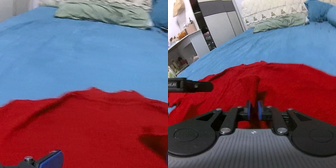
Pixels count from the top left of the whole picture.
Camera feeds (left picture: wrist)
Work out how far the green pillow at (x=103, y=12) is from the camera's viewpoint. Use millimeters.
roughly 1031 mm
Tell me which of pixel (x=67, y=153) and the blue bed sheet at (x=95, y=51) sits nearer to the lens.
pixel (x=67, y=153)
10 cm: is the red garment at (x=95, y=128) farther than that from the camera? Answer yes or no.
yes
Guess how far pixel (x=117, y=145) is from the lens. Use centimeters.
roughly 20.5 cm
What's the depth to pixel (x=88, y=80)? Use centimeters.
roughly 36.1 cm
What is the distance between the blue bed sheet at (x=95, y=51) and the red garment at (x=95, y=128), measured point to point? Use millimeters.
roughly 344 mm
